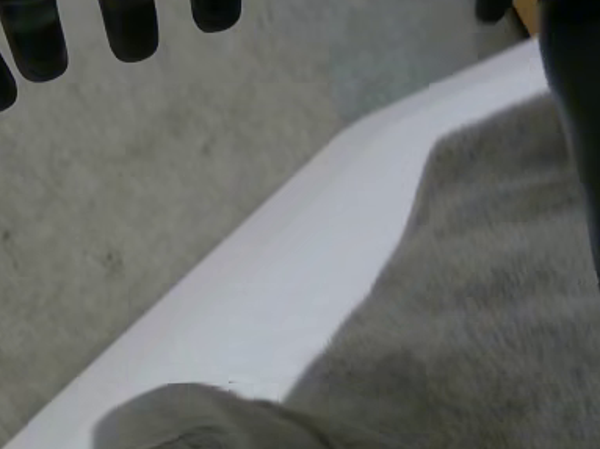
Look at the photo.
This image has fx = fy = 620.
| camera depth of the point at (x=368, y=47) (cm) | 103.8 |
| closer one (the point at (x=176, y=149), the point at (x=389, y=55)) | point at (x=176, y=149) |
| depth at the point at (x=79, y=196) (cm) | 68.9 |
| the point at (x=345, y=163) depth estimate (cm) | 75.7 |
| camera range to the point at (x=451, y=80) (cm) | 80.8 |
